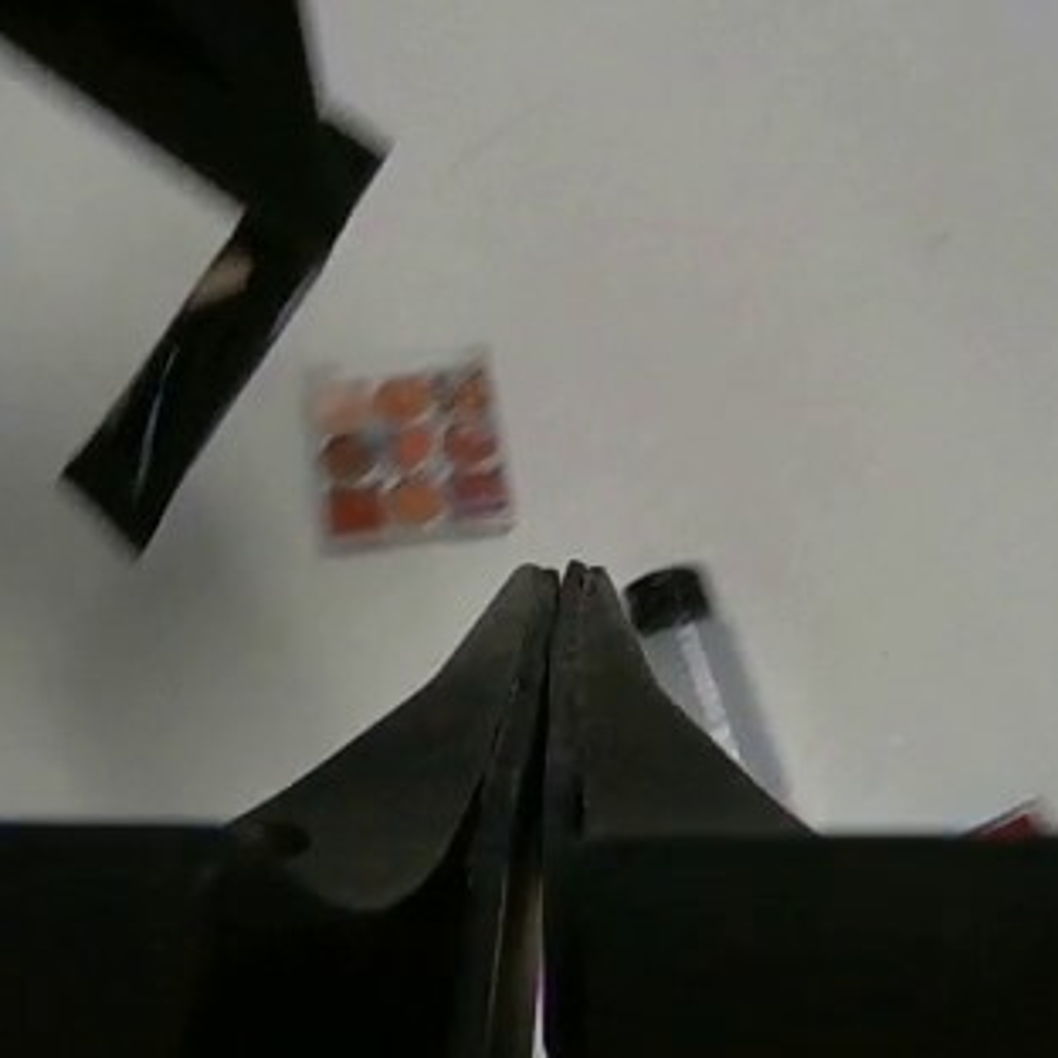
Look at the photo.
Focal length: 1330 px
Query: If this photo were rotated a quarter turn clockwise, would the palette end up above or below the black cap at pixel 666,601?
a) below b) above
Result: b
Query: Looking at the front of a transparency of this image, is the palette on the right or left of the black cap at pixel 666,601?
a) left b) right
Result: a
